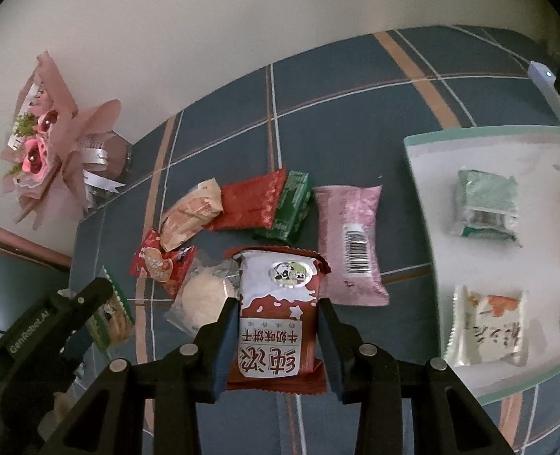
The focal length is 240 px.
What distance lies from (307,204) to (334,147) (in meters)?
0.078

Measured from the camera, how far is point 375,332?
178 millimetres

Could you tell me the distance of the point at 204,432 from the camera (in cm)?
19.9

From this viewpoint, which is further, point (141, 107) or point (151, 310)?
point (141, 107)

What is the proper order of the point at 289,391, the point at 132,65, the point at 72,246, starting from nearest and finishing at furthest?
the point at 289,391
the point at 132,65
the point at 72,246

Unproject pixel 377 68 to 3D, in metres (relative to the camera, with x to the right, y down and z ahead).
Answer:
(0.139, -0.227, 0.269)

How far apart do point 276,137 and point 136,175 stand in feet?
1.043

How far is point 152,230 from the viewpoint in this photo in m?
0.289

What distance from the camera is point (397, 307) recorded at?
17.7 centimetres

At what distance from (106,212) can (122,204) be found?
0.249 feet

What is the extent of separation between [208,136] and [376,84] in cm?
26.2

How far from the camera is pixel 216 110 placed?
14.87 inches

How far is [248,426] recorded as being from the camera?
18.5cm

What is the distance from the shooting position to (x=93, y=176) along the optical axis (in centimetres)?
36.0

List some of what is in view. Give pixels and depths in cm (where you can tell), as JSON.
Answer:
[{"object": "pink barcode packet", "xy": [349, 244], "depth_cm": 17.4}, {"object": "red-and-white biscuit pack", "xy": [277, 313], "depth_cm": 10.9}, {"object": "pale tray", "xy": [428, 215]}, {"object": "red foil bar", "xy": [251, 205], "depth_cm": 22.9}, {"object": "green packet", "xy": [485, 207]}, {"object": "dark green bar", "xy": [289, 211], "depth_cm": 22.0}]

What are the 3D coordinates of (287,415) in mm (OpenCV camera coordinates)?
(8, 176, 178)

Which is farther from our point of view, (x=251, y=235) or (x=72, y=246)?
(x=72, y=246)

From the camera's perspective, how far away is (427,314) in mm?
164
